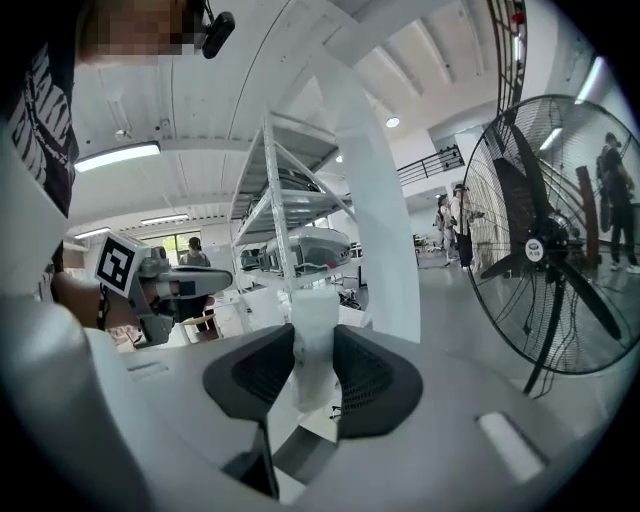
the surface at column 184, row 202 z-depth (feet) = 8.7
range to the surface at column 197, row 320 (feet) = 3.9
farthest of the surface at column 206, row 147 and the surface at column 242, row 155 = surface at column 242, row 155
